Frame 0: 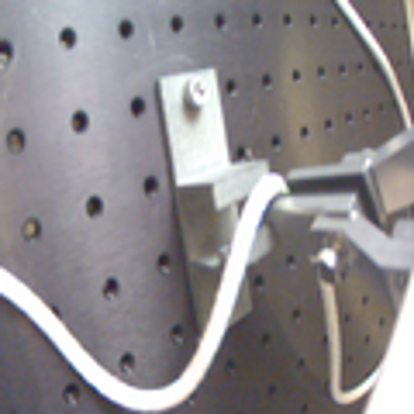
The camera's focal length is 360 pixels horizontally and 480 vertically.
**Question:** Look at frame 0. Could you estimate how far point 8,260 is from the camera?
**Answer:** 11.2 centimetres

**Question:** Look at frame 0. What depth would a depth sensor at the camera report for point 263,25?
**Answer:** 18.0 centimetres

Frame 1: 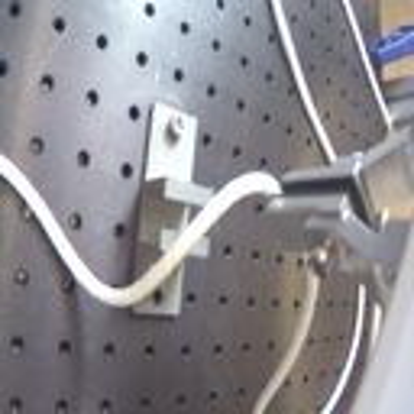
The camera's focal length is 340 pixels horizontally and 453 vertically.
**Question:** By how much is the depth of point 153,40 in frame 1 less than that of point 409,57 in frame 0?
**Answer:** 10.8 centimetres

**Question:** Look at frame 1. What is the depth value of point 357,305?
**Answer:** 31.6 centimetres

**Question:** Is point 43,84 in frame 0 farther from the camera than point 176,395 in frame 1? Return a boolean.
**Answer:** false

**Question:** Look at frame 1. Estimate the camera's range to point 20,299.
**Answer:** 14.4 centimetres

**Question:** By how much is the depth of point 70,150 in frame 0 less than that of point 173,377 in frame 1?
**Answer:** 6.9 centimetres

